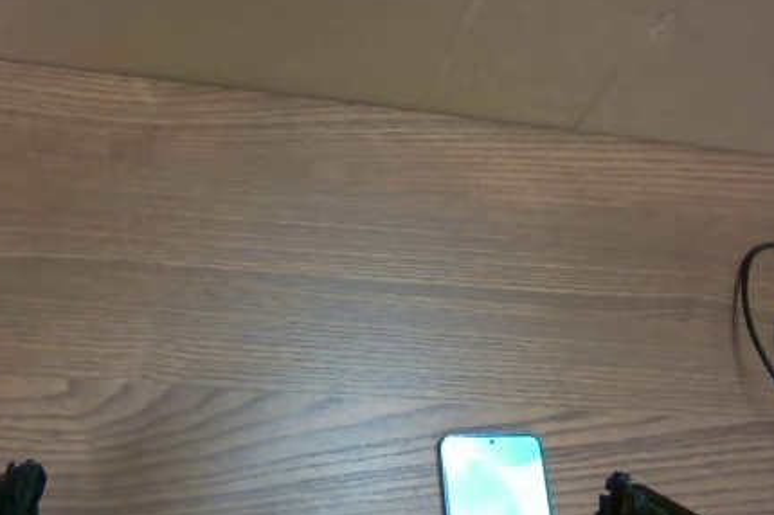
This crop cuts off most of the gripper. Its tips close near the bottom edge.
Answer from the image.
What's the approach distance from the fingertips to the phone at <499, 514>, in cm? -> ~22.4 cm.
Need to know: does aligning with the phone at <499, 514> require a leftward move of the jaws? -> No.
